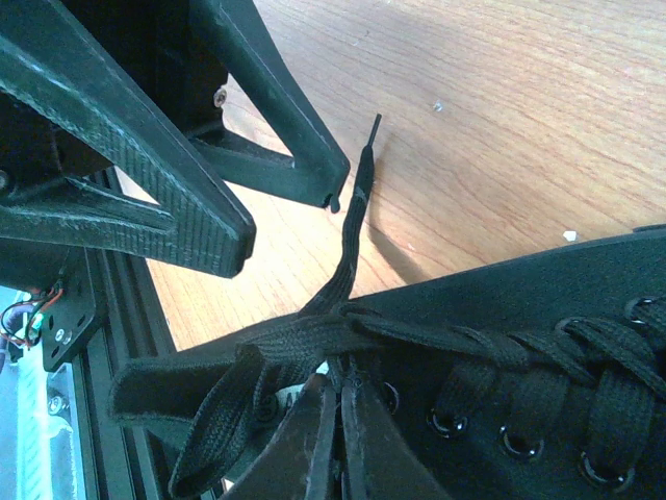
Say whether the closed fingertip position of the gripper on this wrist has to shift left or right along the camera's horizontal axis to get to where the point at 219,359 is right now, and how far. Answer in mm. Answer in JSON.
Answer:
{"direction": "left", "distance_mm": 30}

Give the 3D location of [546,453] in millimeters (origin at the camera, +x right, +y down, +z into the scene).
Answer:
(44, 42, 83)

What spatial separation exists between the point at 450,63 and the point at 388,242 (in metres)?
0.103

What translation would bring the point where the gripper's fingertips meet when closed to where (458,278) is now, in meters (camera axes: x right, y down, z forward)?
(0.037, -0.025, 0.029)

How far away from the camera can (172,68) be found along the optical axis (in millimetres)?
123

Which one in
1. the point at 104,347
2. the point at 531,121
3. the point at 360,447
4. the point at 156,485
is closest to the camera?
the point at 360,447

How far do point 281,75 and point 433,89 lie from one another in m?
0.132

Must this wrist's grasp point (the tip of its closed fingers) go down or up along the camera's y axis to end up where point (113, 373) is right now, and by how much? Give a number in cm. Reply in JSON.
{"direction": "down", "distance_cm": 5.1}

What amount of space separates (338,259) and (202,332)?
0.099 metres

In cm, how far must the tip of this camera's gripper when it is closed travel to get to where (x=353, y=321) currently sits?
1.7

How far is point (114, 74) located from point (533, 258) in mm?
113

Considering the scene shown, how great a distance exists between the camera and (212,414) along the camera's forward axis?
0.090m

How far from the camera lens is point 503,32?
20.2 cm

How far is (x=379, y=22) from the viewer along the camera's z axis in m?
0.259

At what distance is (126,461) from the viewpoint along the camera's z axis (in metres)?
0.235

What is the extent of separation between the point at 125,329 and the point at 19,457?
0.428 ft

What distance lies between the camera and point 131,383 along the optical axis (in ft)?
0.330

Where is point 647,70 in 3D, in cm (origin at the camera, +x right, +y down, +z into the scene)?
(12.2, -7.0, 15.7)

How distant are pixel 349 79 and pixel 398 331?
0.205 meters

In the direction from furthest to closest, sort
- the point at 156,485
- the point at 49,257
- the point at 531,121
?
the point at 49,257 > the point at 156,485 > the point at 531,121

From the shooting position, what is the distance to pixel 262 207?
0.834 ft

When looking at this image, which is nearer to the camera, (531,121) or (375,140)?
(531,121)

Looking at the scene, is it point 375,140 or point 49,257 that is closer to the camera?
point 375,140

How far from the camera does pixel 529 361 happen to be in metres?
0.088

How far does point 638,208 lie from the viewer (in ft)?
0.464

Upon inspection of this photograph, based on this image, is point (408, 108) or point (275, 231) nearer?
point (408, 108)

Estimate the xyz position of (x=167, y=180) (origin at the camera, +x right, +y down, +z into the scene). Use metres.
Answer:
(-0.032, -0.013, 0.077)
